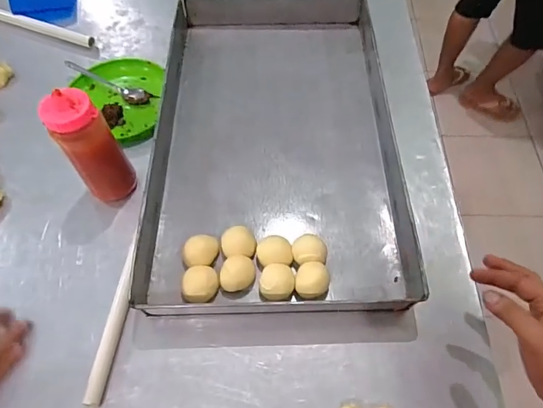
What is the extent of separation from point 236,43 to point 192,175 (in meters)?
0.30

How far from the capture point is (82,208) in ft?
2.01

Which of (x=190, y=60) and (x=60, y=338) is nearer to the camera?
(x=60, y=338)

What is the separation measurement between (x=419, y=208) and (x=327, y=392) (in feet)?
0.99

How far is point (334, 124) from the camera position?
2.276 ft

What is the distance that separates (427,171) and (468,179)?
105.5 cm

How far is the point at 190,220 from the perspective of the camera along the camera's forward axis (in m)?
0.60

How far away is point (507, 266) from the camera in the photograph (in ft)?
1.49

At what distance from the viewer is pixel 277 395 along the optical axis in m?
0.49

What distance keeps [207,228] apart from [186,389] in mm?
216

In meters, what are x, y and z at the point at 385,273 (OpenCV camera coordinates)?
(0.158, 0.096, 0.560)

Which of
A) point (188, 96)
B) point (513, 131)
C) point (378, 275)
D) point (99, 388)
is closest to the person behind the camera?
point (99, 388)

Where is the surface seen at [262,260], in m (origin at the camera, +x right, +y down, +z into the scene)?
(-0.012, 0.077, 0.552)

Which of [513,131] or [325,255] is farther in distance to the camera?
[513,131]

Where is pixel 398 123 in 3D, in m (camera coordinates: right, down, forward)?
(0.216, -0.136, 0.679)

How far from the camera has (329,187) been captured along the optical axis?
632mm

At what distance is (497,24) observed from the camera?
77.49 inches

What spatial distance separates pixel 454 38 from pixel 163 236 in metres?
1.53

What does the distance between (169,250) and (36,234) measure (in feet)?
0.65

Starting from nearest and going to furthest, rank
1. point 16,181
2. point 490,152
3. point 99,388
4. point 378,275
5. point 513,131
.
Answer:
point 99,388, point 378,275, point 16,181, point 490,152, point 513,131

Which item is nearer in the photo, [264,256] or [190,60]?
[264,256]

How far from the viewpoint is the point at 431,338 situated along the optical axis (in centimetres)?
52.2

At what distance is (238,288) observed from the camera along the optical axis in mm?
541
